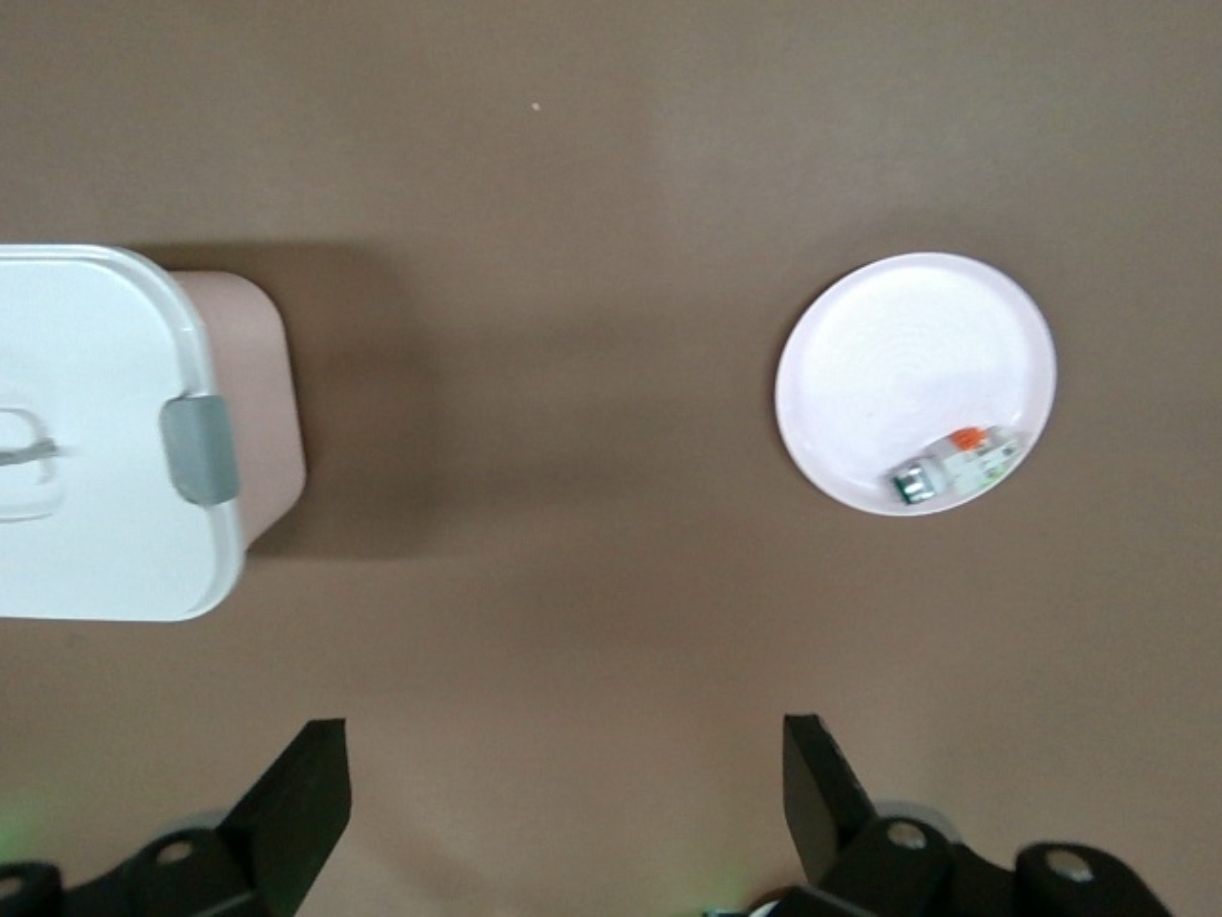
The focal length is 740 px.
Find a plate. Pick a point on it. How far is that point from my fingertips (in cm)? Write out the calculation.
Where the fingertips would meet: pixel (566, 730), depth ≈ 16.4 cm
Plate: pixel (927, 344), depth ≈ 51.1 cm
Ahead = object depth - fingertip depth = 51.1 - 16.4 = 34.7 cm
Right of the fingertips ≈ 22.7 cm
Down from the fingertips ≈ -14.1 cm
Straight-line distance = √(ahead² + right² + down²) = √(34.7² + 22.7² + (-14.1)²) = 43.8 cm
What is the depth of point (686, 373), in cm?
54.0
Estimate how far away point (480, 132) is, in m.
0.509
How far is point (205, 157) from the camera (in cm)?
53.7
